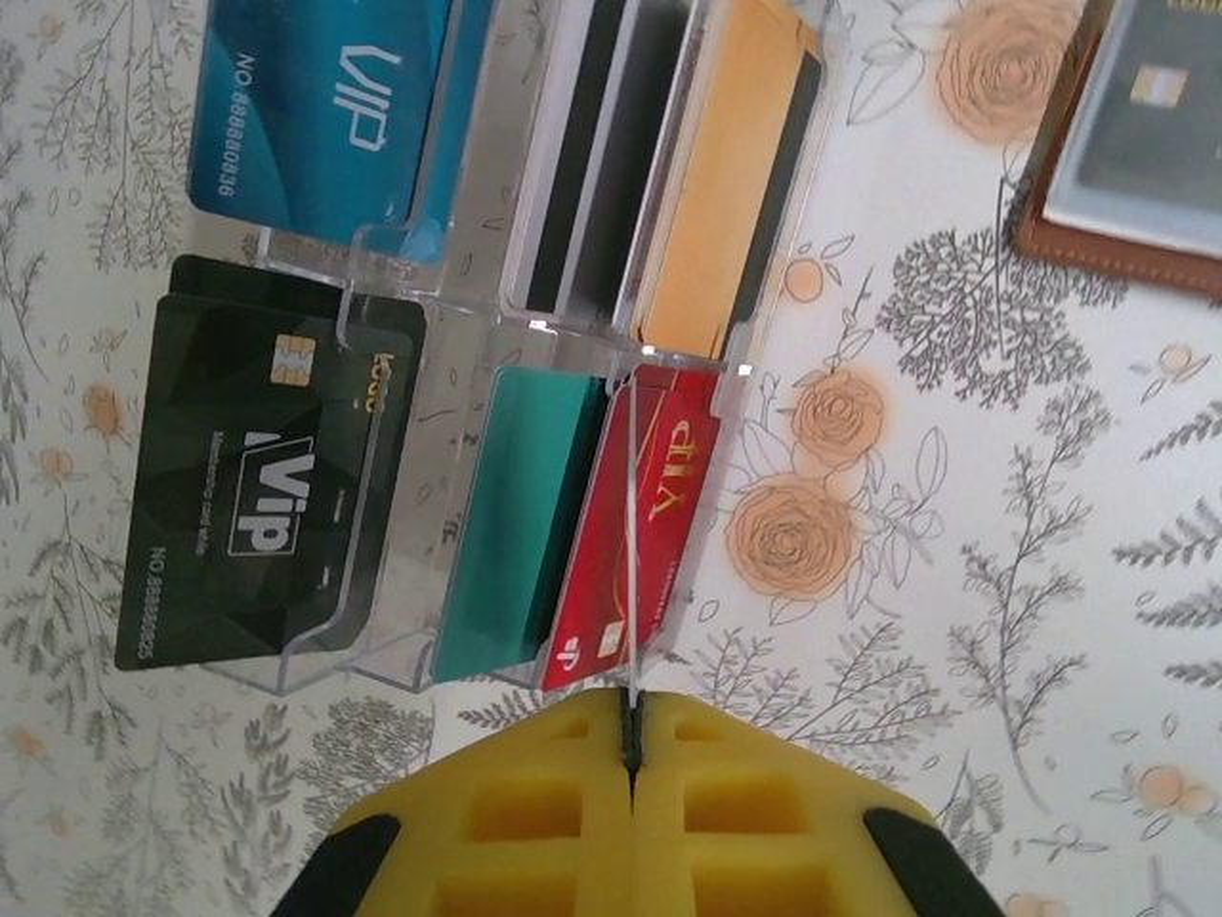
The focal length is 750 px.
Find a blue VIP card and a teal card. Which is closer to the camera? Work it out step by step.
Blue VIP card: at (316, 86), depth ≈ 14.9 cm
Teal card: at (545, 411), depth ≈ 18.3 cm
Depths: 14.9 < 18.3
Closer: blue VIP card
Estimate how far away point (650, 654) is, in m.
0.253
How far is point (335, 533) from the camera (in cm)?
18.4
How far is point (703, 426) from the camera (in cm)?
21.5
